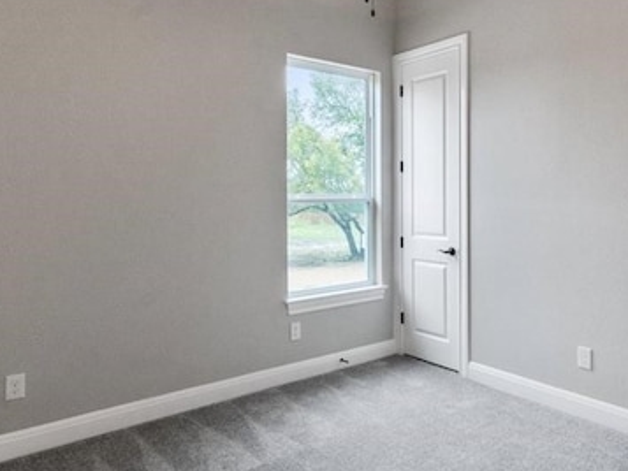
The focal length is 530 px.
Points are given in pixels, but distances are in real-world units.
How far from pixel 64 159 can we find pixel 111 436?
4.89 ft

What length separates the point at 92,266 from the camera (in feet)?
9.67

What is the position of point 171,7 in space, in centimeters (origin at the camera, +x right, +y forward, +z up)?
(-84, 307, 136)

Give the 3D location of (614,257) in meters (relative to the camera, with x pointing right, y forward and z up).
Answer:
(1.67, 2.82, -0.12)

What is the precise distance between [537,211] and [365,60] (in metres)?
1.74

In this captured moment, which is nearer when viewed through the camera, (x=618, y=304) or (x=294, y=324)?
(x=618, y=304)

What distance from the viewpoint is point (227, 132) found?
333 cm

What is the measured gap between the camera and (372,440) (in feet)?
9.36

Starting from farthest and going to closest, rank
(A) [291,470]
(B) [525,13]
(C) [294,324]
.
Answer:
1. (C) [294,324]
2. (B) [525,13]
3. (A) [291,470]

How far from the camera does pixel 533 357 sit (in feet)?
10.8

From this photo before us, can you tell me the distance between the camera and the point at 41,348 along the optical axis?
2846 millimetres

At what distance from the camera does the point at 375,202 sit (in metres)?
4.15

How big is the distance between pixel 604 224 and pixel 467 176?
0.98 metres

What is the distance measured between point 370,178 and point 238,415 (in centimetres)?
197

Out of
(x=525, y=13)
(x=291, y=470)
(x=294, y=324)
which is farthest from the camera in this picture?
(x=294, y=324)

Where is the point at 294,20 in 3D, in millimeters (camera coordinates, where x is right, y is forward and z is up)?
(-128, 3533, 1500)

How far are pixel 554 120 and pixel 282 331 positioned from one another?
7.32 feet

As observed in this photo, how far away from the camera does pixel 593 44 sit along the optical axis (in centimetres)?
281

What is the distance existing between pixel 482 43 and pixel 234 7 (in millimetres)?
1672

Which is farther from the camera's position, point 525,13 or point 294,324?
point 294,324

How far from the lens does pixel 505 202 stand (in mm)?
3363

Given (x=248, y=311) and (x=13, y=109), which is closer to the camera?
(x=13, y=109)

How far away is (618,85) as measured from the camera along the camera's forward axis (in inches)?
107
